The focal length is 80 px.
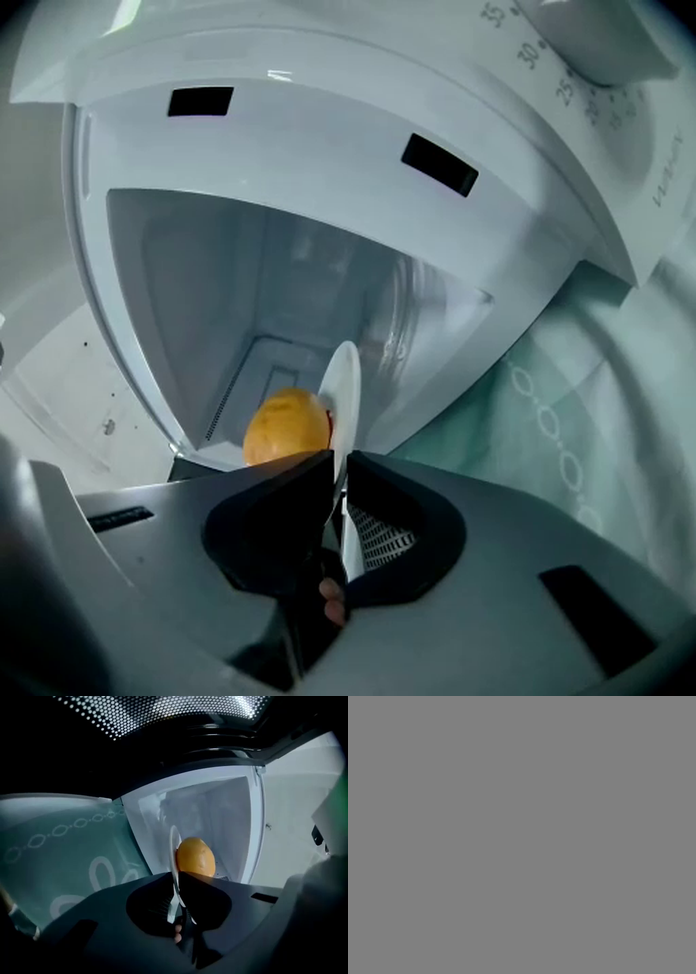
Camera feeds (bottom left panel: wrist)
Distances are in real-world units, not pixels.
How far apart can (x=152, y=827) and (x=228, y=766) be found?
6.12 inches

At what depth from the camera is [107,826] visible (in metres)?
0.100

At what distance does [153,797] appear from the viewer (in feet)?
0.397

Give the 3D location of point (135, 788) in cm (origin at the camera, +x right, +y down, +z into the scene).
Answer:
(-5.5, -6.4, 10.2)

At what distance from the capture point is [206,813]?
373 mm

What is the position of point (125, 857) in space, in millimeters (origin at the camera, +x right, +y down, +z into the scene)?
(-84, 42, 125)

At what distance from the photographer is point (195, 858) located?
0.115 m

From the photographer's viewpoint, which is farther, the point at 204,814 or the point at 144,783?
the point at 204,814

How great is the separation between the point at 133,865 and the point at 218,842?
1.083 feet

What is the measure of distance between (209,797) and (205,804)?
1.93 inches

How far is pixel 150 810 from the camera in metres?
0.130

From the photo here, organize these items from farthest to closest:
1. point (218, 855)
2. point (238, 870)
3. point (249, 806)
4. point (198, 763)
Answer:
point (218, 855)
point (238, 870)
point (249, 806)
point (198, 763)

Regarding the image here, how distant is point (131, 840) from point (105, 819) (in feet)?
0.207

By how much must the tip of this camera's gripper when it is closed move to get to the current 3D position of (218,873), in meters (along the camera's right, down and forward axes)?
(0.146, 0.092, 0.143)

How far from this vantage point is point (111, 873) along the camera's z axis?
3.62 inches

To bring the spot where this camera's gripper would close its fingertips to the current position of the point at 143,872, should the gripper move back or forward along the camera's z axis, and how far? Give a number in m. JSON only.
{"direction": "forward", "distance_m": 0.051}

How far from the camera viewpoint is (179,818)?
394mm

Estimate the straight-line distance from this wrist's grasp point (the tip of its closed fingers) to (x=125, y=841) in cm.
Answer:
10.5

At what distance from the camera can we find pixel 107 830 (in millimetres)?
100

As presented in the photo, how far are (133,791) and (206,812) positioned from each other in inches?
13.45

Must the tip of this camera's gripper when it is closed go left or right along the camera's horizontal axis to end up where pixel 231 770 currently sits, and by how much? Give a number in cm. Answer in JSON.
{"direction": "right", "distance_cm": 7.6}

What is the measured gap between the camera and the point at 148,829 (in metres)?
0.140

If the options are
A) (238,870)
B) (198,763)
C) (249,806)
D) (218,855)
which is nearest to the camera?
(198,763)

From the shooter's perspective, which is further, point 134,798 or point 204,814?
point 204,814

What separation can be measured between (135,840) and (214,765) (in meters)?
0.187

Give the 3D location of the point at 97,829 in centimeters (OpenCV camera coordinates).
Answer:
(-10.1, -0.4, 8.6)

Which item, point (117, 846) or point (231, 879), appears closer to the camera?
point (117, 846)
